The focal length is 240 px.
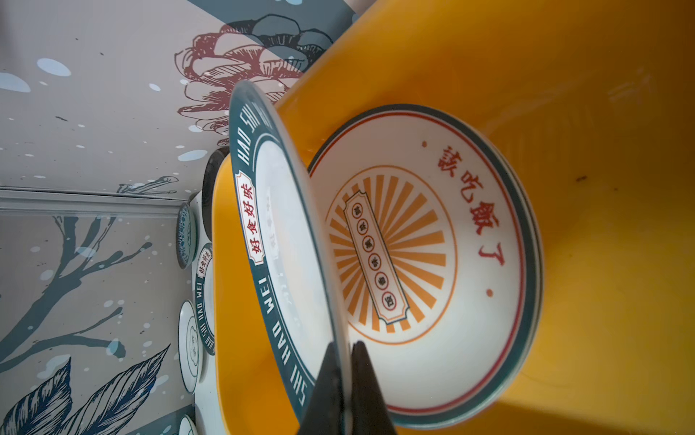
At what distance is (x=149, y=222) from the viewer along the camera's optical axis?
2.010 ft

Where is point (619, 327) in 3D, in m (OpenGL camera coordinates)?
(0.115, -0.045, -0.102)

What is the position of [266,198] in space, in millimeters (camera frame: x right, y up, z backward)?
(-57, 10, -175)

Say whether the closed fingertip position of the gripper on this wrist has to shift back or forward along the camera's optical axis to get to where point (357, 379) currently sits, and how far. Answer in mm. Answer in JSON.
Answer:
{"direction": "back", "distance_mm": 21}

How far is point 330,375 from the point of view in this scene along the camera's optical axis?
0.075m

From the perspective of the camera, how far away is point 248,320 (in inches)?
10.65

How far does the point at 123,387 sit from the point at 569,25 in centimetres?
83.5

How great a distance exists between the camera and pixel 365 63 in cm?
13.4

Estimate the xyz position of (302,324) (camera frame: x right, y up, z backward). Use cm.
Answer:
(-3.0, -7.1, -16.7)

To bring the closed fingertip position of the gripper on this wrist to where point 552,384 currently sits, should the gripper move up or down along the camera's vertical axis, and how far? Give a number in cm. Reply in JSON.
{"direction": "down", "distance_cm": 2.6}

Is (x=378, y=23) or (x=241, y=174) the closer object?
(x=378, y=23)

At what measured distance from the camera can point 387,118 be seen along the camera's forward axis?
0.517ft

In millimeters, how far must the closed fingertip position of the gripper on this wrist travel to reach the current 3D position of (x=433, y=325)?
66

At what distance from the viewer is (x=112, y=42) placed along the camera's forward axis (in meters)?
0.235

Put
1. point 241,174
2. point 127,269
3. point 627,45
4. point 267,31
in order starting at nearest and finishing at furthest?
point 627,45
point 241,174
point 267,31
point 127,269

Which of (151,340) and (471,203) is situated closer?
(471,203)

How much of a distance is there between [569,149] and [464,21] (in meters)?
0.074

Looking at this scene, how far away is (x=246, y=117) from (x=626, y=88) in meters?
0.181

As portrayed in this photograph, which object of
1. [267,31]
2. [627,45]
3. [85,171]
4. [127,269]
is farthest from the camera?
[127,269]

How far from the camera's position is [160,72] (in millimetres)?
272

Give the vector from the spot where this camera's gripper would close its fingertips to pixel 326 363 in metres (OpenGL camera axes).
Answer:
(-0.006, 0.004, 0.014)

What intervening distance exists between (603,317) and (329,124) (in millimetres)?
181

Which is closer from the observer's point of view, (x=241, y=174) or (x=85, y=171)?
(x=241, y=174)

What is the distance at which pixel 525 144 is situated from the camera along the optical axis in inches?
4.96

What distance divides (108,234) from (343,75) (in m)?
0.695

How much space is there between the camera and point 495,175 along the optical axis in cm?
11.3

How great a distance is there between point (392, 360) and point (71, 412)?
0.703 meters
